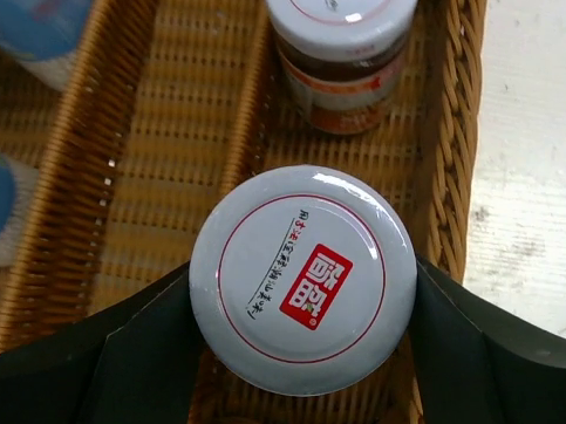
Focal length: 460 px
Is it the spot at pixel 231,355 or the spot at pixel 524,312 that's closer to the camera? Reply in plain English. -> Closer: the spot at pixel 231,355
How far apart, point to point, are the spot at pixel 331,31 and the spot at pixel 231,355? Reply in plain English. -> Roughly 0.120 metres.
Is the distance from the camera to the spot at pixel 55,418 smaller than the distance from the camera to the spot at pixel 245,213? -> yes
